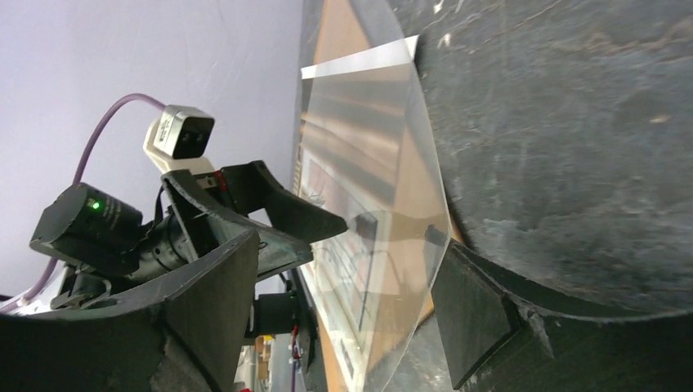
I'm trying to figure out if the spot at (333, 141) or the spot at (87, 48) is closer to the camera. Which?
The spot at (333, 141) and the spot at (87, 48) differ in depth, and the closer of them is the spot at (333, 141).

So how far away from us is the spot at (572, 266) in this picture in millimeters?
Along the camera's viewing axis, the spot at (572, 266) is 120 millimeters out.

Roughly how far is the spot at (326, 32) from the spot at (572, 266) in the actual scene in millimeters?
Between the spot at (326, 32) and the spot at (572, 266), the distance is 409 millimeters.

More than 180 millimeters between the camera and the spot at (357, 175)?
yes

